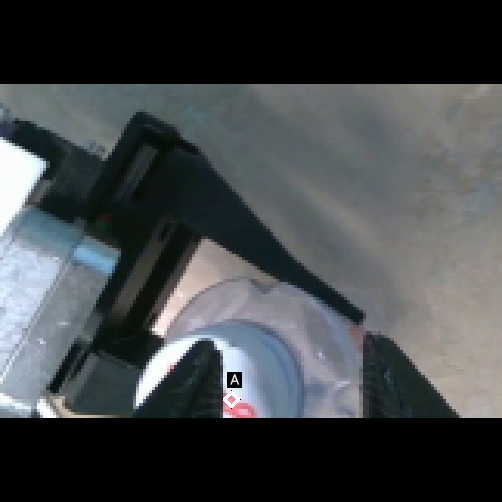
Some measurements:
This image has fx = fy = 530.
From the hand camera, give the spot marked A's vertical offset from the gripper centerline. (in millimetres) 17 millimetres down
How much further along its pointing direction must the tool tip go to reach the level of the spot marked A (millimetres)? 6 millimetres
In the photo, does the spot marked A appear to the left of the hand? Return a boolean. true
